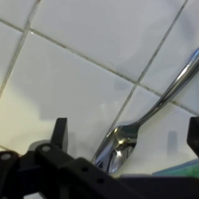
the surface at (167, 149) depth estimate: 23 centimeters
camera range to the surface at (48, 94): 20 centimeters
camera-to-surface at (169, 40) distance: 20 centimeters
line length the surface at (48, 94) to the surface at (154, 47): 10 centimeters
